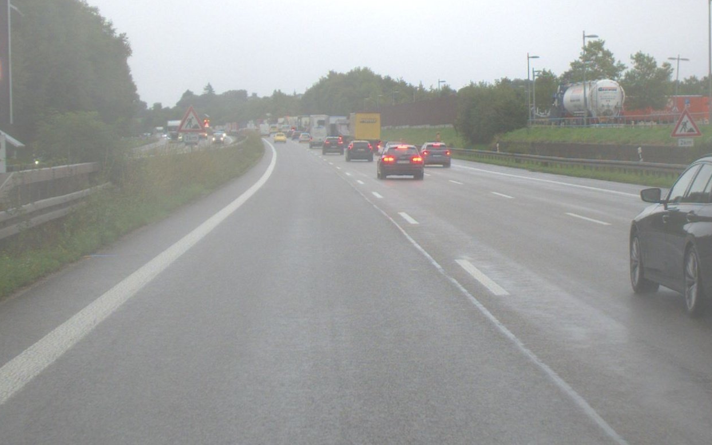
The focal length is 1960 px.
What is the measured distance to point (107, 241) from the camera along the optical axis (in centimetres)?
2705

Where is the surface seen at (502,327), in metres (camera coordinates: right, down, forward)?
(1.26, 0.89, 16.88)

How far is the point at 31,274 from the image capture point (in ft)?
67.5

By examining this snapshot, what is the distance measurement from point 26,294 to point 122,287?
5.95 feet

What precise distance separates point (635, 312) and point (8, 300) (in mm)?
5897

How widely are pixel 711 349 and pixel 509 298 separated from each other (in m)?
4.63

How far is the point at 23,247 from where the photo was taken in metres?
22.4

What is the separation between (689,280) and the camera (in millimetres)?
18199

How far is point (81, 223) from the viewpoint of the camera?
29.0m

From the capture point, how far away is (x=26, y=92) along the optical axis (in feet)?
93.9

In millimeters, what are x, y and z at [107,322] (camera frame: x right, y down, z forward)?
(-2164, 866, 17113)

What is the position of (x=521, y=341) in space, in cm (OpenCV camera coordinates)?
(131, 93, 1558)

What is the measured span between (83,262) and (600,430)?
46.1 feet

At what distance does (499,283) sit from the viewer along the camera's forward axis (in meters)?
21.9

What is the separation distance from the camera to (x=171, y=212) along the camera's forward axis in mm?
39881

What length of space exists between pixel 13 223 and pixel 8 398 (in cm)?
954

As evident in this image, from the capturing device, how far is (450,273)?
77.9ft
